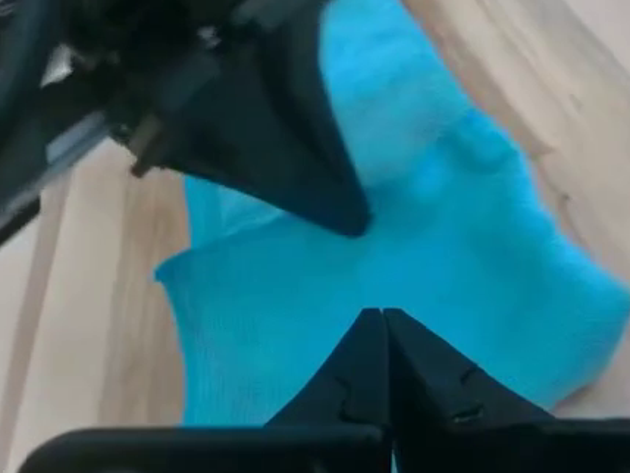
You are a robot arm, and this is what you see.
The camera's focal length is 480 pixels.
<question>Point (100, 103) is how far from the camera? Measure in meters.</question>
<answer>0.128 m or so.</answer>
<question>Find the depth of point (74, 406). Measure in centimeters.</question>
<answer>Depth: 21.2 cm.</answer>
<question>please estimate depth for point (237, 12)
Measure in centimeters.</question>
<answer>It's about 13.0 cm away.</answer>
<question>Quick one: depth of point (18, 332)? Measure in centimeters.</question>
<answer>I'd estimate 24.9 cm.</answer>
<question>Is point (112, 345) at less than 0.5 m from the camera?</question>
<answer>Yes.</answer>
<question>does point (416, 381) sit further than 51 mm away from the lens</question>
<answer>Yes.</answer>
